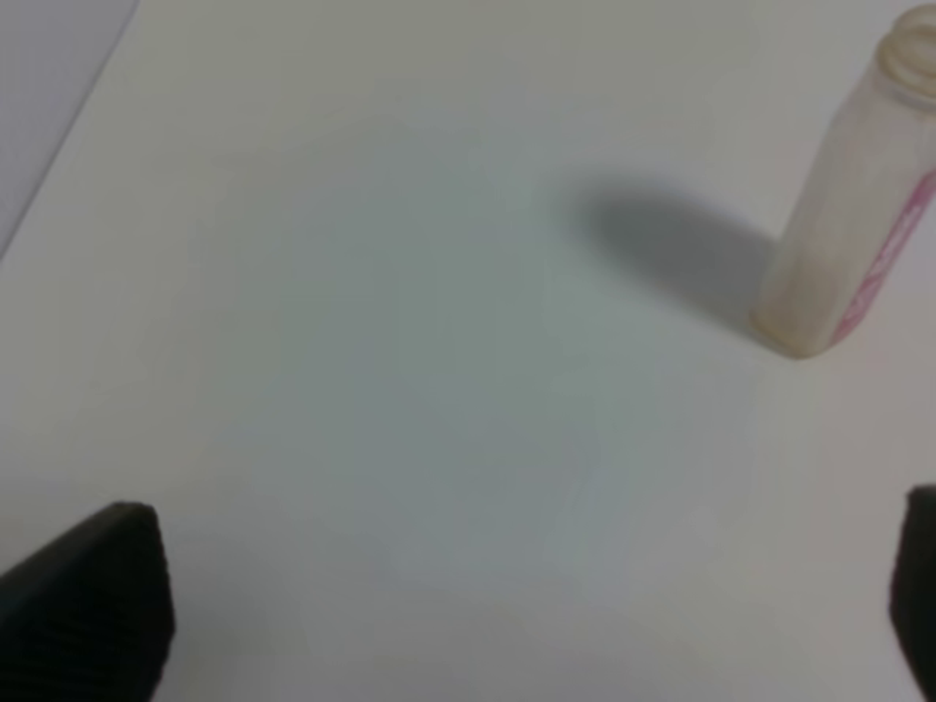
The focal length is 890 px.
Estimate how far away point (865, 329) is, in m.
0.40
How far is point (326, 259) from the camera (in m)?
0.43
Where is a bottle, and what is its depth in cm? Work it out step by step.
Position in the image: (869, 190)
Endpoints: (817, 159), (925, 207)
Size in the image = √((925 - 817)² + (207 - 159)²) = 118 px
Actual size ≈ 4.2 cm
Distance from the camera = focal length · actual size / size in the image = 890 · 4.2 / 118 = 31.7 cm
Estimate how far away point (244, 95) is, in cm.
51.9
